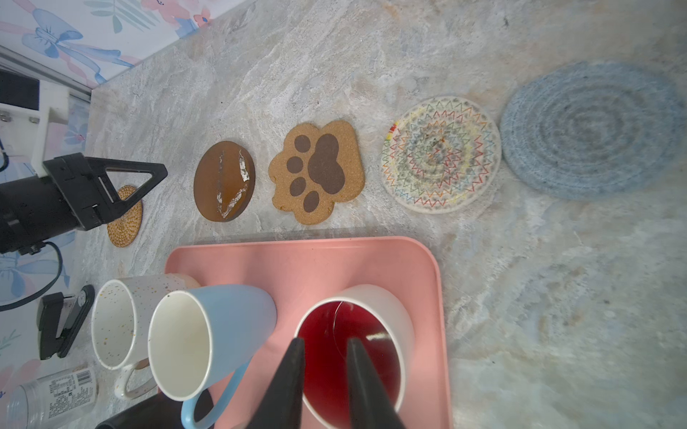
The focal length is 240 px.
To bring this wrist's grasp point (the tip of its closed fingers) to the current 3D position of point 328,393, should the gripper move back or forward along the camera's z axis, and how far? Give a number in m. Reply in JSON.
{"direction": "forward", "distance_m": 0.097}

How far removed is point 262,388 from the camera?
0.286 meters

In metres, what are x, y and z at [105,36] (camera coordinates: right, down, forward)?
(-0.428, -0.321, 0.462)

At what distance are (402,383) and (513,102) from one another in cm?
23.4

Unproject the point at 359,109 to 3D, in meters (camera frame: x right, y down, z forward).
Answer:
(0.037, -0.115, 0.282)

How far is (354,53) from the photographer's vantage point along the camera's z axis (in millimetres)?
293

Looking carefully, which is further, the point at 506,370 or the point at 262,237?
the point at 262,237

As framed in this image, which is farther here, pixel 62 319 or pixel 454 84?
pixel 62 319

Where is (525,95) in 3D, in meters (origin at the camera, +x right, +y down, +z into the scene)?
(0.173, -0.097, 0.210)

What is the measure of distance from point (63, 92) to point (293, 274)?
29.3cm

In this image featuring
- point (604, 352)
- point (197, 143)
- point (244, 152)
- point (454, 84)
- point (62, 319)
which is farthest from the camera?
point (62, 319)

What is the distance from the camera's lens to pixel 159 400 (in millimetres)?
282

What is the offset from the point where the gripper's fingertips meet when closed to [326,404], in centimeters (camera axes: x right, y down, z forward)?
(-0.2, 8.3, 8.6)

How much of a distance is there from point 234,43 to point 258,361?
17.41 inches

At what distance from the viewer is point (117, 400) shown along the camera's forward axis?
0.406 meters

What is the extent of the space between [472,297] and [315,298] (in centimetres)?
15.5

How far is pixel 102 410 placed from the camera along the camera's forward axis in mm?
420

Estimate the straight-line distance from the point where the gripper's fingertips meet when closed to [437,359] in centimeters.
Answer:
16.9

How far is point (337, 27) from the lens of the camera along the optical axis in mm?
309

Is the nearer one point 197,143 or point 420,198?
point 420,198

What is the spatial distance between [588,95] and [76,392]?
2.515 ft

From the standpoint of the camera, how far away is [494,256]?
0.209 m

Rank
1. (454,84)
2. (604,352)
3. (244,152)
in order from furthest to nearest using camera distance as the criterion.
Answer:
1. (244,152)
2. (454,84)
3. (604,352)

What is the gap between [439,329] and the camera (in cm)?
21.6

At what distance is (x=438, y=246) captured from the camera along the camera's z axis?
22.9 centimetres

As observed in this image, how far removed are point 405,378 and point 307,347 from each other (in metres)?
0.080

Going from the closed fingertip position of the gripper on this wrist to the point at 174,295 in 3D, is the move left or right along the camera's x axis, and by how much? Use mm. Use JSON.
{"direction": "left", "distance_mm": 139}
